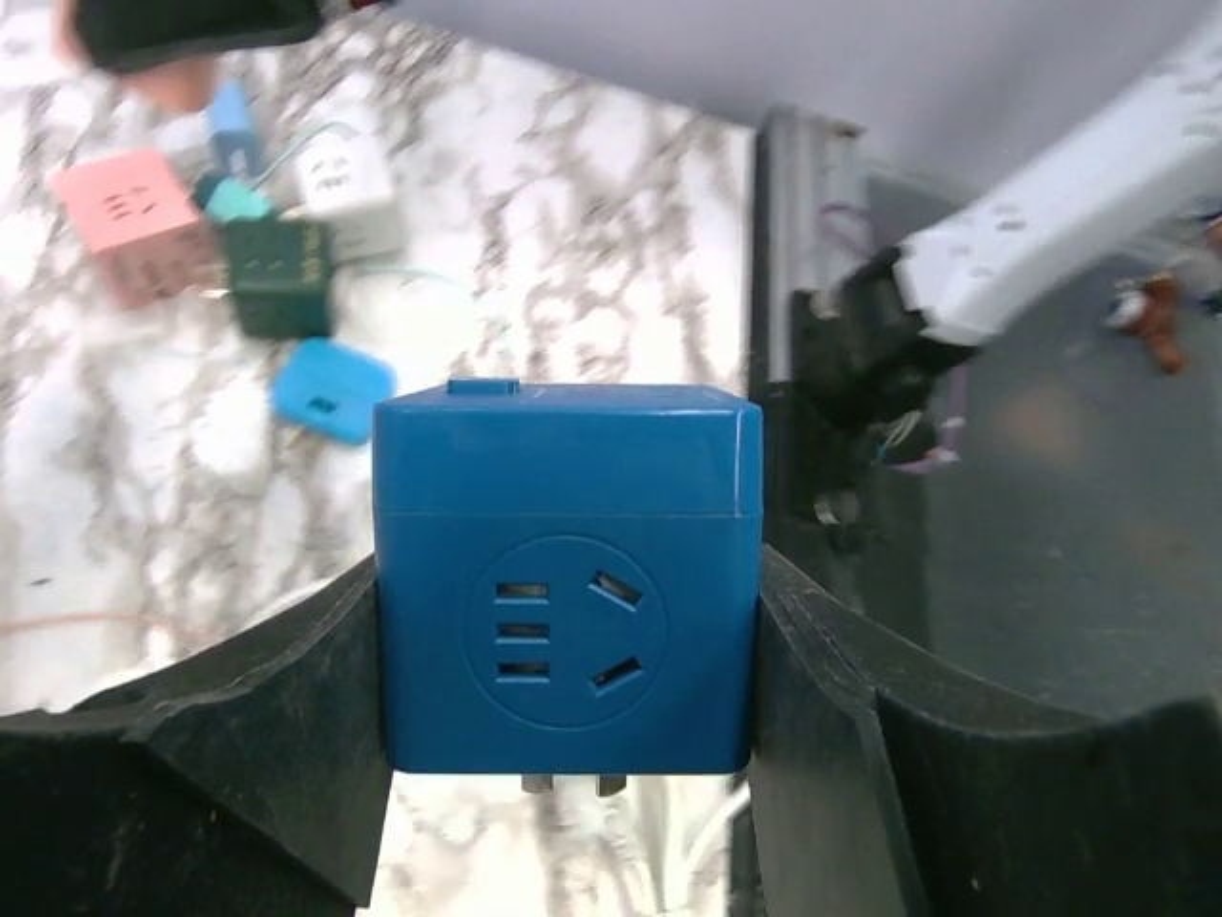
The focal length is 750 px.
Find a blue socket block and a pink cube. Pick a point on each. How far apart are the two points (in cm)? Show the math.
Blue socket block: at (566, 530), depth ≈ 10.9 cm
Pink cube: at (138, 220), depth ≈ 42.1 cm
Difference in the image plane ≈ 30.4 cm
Depth difference = 42.1 - 10.9 = 31.2 cm
Distance = √(difference in the image plane² + depth difference²) = √(30.4² + 31.2²) = 43.6 cm
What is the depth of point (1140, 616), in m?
0.596
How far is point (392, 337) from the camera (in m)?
0.504
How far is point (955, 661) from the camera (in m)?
0.531
